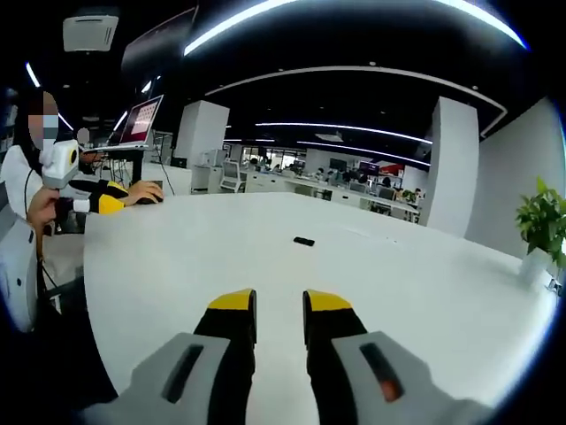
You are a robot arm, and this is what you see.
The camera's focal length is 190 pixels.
1. Is pixel (329,259) in front of pixel (149,98), as seen from the camera? Write 1 for yes and 0 for no.
1
2. What's the depth to pixel (424,282) (m)? No need to be exact.
0.26m
3. Can you see whether pixel (168,246) or pixel (271,139) is farther from the camera?
pixel (271,139)
4. How far is pixel (424,282) to pixel (329,259) (m)? No need to be exact.
0.20m
5. How much farther than pixel (420,211) is pixel (303,148) from the camera (m)? No need to be exact.
2.03m
